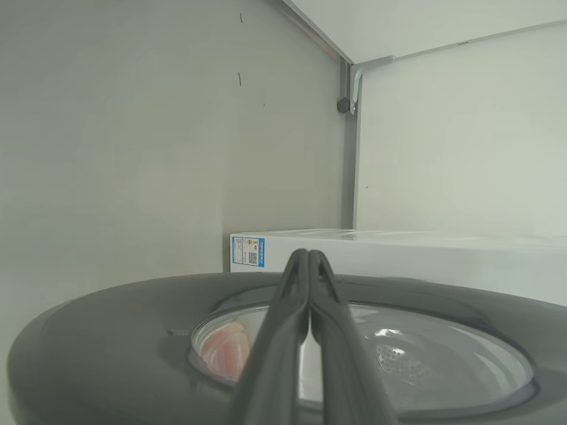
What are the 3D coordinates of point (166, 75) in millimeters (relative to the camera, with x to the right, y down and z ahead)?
(-204, -240, 529)

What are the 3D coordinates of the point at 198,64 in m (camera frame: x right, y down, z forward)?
(-0.161, -0.283, 0.571)

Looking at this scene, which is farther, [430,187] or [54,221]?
[430,187]

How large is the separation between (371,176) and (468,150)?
306 millimetres

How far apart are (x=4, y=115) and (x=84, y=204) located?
0.475 ft

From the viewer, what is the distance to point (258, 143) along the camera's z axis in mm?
723

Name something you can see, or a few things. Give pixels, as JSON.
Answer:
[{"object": "door", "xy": [104, 342]}]

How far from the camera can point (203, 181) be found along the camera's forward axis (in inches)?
24.18

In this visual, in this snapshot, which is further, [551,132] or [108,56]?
[551,132]

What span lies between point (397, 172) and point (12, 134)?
3.025ft

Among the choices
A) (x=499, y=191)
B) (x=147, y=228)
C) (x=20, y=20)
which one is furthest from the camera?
(x=499, y=191)

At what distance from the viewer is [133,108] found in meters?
0.494

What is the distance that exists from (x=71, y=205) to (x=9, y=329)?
0.186 m

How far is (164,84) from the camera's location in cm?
52.8

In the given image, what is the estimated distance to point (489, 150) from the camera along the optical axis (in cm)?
78.5

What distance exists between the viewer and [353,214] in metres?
1.040

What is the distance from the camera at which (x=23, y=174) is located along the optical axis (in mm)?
395

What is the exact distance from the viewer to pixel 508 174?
74.9 cm
